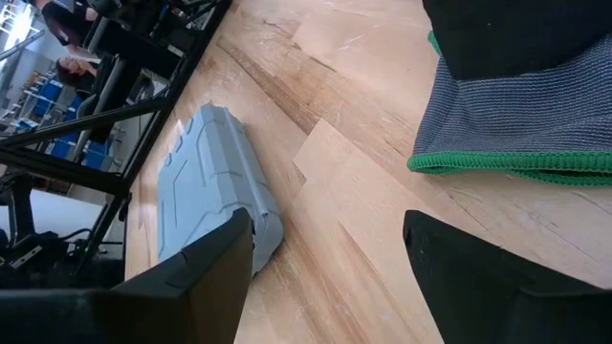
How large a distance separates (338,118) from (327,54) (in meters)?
0.08

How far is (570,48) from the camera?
4.69 inches

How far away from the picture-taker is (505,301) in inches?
2.43

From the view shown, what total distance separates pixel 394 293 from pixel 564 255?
0.243 ft

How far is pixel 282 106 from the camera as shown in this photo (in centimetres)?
30.9

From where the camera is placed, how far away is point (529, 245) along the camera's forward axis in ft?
0.41

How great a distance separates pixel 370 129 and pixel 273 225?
96mm

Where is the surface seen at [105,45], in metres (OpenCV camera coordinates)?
(-0.605, -0.386, 0.934)

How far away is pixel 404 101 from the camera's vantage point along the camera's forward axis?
0.642ft

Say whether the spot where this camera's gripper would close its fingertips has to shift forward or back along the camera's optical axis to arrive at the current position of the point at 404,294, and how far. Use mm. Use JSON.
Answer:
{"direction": "forward", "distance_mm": 45}

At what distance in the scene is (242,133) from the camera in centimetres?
32.3

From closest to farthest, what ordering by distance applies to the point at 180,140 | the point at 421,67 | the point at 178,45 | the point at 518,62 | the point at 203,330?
the point at 203,330 < the point at 518,62 < the point at 421,67 < the point at 180,140 < the point at 178,45

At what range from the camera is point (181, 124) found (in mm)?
567

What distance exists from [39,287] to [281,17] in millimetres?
805

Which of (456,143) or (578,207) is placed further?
(456,143)

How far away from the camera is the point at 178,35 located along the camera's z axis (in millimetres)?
599

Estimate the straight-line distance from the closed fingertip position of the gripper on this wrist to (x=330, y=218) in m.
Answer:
0.10

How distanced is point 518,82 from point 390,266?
0.10 metres

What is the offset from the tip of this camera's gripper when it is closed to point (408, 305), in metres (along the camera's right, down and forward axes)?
(0.040, 0.046, 0.042)

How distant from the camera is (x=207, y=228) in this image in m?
0.22

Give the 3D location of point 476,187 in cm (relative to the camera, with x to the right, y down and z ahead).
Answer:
(8.1, 0.7, 14.6)

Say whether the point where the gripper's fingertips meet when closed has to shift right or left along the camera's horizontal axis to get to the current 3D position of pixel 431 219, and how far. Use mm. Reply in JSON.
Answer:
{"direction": "right", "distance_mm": 30}

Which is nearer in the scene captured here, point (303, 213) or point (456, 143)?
point (456, 143)

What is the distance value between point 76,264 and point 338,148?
81.6 cm

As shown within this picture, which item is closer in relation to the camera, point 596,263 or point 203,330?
point 203,330

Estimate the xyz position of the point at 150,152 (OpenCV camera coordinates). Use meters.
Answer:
(-0.337, -0.045, 0.675)

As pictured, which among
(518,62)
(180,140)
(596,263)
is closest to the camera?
(596,263)
